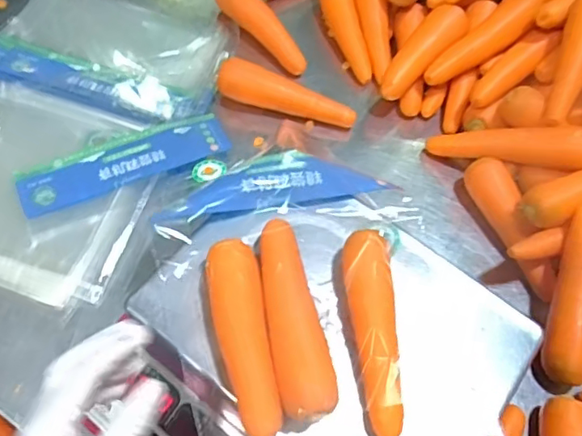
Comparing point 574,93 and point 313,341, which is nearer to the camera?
point 313,341

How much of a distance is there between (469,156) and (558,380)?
0.265 metres

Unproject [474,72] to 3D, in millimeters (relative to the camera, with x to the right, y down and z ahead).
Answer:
(238, -190, 724)

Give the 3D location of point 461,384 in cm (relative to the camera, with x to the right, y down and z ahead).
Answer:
(14.1, 13.9, 46.3)

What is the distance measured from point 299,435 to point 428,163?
393 mm

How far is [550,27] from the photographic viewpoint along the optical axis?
0.677 metres

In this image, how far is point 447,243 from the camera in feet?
2.136

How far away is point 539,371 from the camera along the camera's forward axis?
0.580 m

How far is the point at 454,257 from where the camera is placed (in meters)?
0.644

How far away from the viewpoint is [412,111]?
721 mm

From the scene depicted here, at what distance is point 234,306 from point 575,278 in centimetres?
36.3

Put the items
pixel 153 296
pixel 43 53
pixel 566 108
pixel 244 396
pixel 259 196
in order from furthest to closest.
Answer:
pixel 43 53, pixel 566 108, pixel 259 196, pixel 153 296, pixel 244 396

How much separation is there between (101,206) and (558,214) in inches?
19.48

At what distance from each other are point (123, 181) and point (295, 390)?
0.334 meters

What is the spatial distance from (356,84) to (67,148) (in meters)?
0.386

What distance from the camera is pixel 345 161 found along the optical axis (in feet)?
2.313

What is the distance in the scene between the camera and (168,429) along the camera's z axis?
1.492 ft

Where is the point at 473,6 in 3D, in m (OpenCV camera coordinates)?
(0.244, -0.284, 0.747)

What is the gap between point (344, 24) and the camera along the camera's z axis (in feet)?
2.516

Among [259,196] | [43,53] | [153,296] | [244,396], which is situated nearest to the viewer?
[244,396]

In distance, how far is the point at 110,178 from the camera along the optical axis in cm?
62.3

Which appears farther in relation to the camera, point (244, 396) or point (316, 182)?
point (316, 182)
